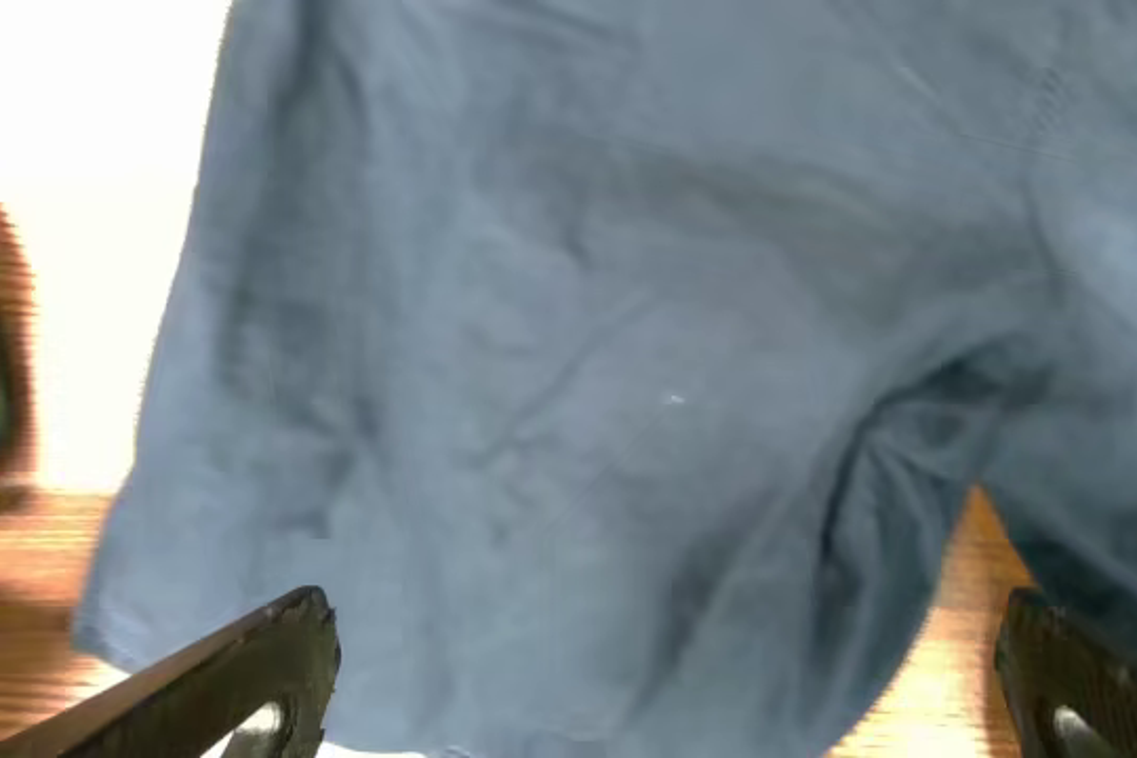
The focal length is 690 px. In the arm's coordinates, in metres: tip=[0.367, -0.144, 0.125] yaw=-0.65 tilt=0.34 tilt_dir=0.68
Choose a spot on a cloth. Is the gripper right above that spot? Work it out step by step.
Cloth: at (668, 281)
Where the gripper would land: (636, 428)
Error right in the image ~ 0.010 m
Error up in the image ~ 0.049 m
Image right, in the arm's axes = (cos(yaw), sin(yaw)) = (cos(-0.65), sin(-0.65)) = (0.796, -0.605)
Image up, in the arm's axes = (-sin(yaw), cos(yaw)) = (0.605, 0.796)
Move = error right * image right + error up * image up = 0.010 * (0.796, -0.605) + 0.049 * (0.605, 0.796) = (0.038, 0.033) m
Target = tip + move = (0.367, -0.144) + (0.038, 0.033) = (0.405, -0.111) m
Length of the move = sqrt(0.038**2 + 0.033**2) = 0.050 m
Lined up (within 0.02 m)? 0.050 >= 0.02, so no
